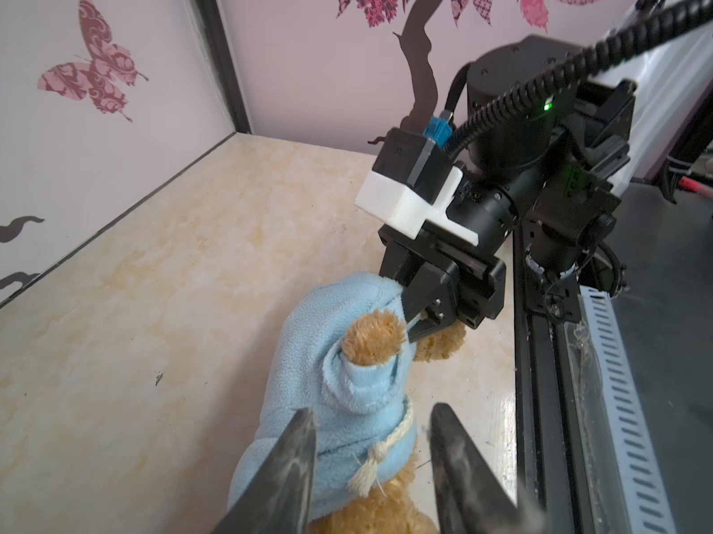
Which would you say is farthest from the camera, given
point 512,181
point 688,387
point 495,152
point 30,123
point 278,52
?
point 278,52

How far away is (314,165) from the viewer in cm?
68.7

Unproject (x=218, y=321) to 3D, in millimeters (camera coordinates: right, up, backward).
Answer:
(-191, -69, -427)

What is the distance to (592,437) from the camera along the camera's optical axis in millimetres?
311

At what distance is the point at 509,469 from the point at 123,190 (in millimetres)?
773

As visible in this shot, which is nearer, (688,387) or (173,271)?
(688,387)

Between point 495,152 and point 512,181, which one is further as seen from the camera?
point 512,181

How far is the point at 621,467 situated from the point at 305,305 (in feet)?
1.153

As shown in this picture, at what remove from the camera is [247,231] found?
54.7 centimetres

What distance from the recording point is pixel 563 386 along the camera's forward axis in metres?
0.347

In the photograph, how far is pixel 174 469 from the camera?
317 millimetres

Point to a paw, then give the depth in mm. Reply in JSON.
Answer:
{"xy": [372, 341], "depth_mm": 150}

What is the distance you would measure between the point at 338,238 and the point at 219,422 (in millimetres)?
302

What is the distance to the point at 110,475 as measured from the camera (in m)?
0.316

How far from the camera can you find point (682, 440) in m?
0.303

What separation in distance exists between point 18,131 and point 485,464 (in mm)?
720

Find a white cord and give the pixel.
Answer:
(382, 455)

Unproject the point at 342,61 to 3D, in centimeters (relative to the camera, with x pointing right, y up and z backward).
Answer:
(-3.2, 44.1, -66.6)

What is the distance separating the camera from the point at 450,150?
0.163 meters
